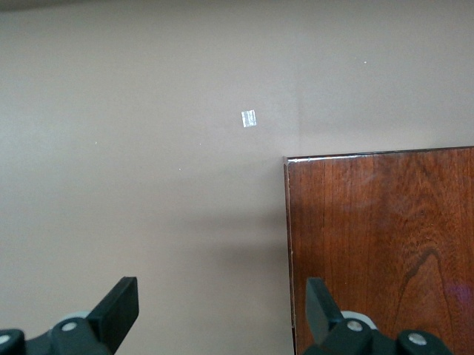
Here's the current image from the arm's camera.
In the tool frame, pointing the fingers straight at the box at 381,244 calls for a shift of 17.4 centimeters right and 2.6 centimeters down.
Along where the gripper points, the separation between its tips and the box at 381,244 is 16.3 centimeters.
